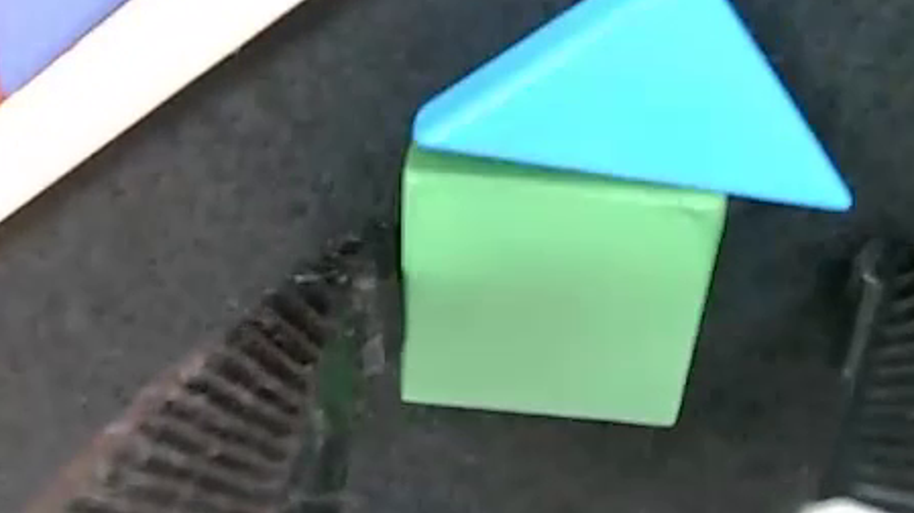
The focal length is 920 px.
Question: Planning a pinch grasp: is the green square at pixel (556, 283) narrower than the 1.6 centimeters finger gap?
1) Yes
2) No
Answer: 2) No

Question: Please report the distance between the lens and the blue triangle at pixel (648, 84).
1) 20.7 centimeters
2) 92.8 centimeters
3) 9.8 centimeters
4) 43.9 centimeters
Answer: 3) 9.8 centimeters

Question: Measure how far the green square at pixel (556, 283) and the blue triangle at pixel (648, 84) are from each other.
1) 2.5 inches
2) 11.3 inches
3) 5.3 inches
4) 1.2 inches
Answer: 4) 1.2 inches

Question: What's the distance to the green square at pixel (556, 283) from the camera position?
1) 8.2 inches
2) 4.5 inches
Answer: 2) 4.5 inches

